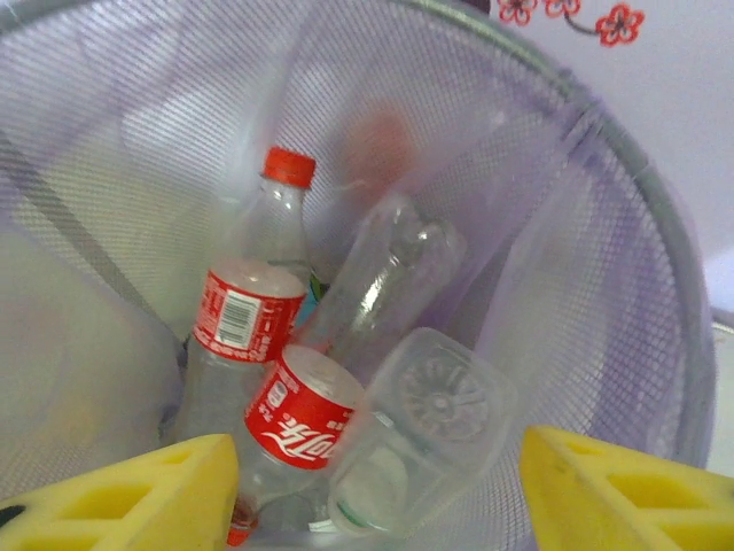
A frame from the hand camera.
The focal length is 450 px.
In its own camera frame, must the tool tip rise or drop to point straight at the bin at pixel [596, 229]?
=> Up
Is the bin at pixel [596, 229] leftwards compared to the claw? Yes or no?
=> No
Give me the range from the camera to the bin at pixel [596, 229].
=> 176 mm
